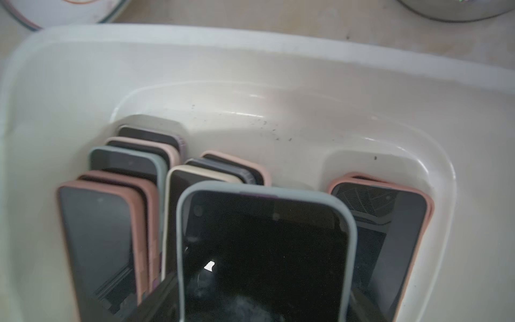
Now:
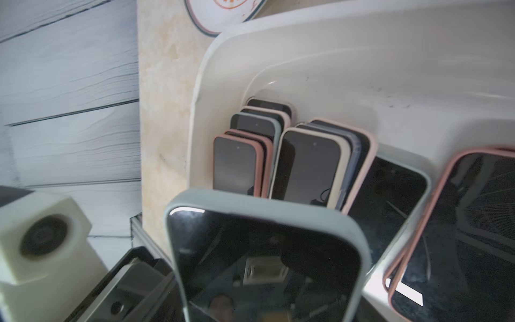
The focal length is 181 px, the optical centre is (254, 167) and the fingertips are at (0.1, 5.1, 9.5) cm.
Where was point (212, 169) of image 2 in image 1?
[62, 234]
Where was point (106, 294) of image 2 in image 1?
out of view
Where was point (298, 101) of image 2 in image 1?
[186, 132]
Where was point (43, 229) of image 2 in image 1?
out of view
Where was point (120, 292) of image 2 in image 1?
out of view
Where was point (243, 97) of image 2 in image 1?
[109, 124]
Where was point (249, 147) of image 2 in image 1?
[117, 198]
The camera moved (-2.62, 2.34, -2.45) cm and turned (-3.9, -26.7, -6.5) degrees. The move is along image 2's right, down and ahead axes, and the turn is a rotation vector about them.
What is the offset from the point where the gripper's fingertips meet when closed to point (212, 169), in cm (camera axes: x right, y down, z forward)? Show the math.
In image 1: (62, 234)
Lens distortion: small
With the camera's turn undone = (62, 234) rotated by (3.9, 26.7, 6.5) degrees = (186, 192)
Parallax in x = 186 − 212 = -26 px
Pixels from centre = 186 − 254 = -68 px
Depth = (focal length × move right − pixels from centre × move ahead) ÷ parallax = (181 × (-2.62) − (-68) × (-2.45)) ÷ (-26) = (-474.22 − 166.6) ÷ (-26) = -640.82 ÷ (-26) = 24.6 cm
Right of the camera = (x − centre x) × depth ÷ focal length = (212 − 254) × 24.6 ÷ 181 = -5.7 cm
Down from the camera = (y − centre y) × depth ÷ focal length = (169 − 167) × 24.6 ÷ 181 = 0.3 cm
Offset = (right, down, depth) − fingertips = (-5.7, 0.3, 24.6) − (0.1, 5.1, 9.5) = (-5.8, -4.8, 15.1) cm
Between the fingers? no
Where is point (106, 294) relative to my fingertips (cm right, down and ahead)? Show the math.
In image 1: out of view, so can't triangulate
Depth by eye ≈ 10.7 cm
Right of the camera ≈ -8.8 cm
Down from the camera ≈ 7.0 cm
Offset = (right, down, depth) − fingertips = (-8.8, 7.0, 10.7) − (0.1, 5.1, 9.5) = (-8.9, 1.9, 1.2) cm
Between the fingers? no
